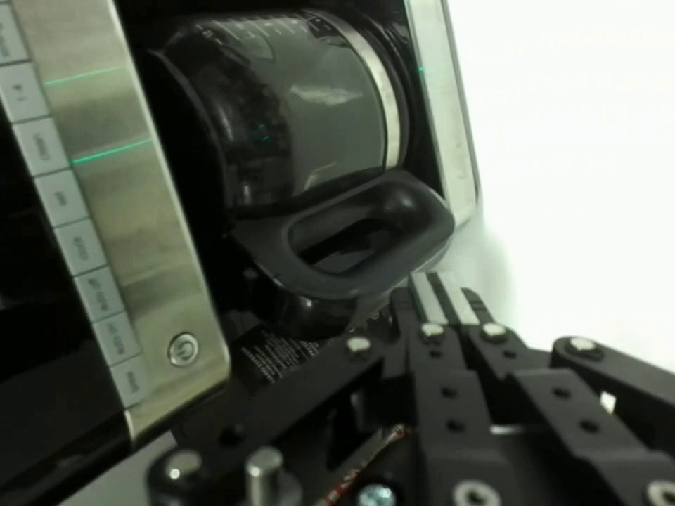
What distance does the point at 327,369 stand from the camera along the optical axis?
0.112 m

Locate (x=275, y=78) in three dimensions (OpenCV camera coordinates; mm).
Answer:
(-30, -84, 247)

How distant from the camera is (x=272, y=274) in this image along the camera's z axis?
21.7 centimetres

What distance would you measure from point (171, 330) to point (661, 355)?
28.4 cm

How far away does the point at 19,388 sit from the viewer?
0.528 feet

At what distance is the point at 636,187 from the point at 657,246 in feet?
0.118

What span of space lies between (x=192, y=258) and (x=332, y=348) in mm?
90

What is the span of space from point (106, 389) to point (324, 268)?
11.0 cm

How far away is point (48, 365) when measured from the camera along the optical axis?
0.537ft

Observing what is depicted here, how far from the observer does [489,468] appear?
76mm

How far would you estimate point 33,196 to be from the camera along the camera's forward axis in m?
0.157

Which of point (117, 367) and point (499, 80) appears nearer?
point (117, 367)

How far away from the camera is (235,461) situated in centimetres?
8.6

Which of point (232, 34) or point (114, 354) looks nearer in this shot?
point (114, 354)

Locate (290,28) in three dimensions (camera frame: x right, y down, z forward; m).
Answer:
(-0.025, -0.118, 0.271)

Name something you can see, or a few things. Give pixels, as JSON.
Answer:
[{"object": "dark glass carafe", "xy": [303, 120]}, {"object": "silver control band", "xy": [106, 140]}]

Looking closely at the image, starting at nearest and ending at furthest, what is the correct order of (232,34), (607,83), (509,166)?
(232,34) < (607,83) < (509,166)

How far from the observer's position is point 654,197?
0.289 m
